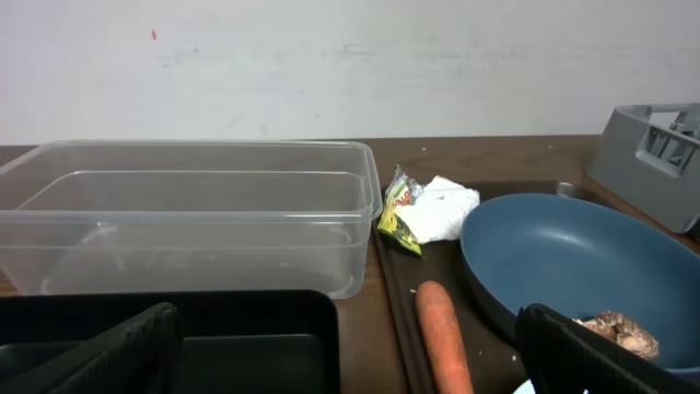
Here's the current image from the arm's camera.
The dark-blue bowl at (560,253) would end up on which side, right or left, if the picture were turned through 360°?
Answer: right
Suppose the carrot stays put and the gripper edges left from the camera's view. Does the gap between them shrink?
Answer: no
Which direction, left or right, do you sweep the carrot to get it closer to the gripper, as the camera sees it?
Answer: left
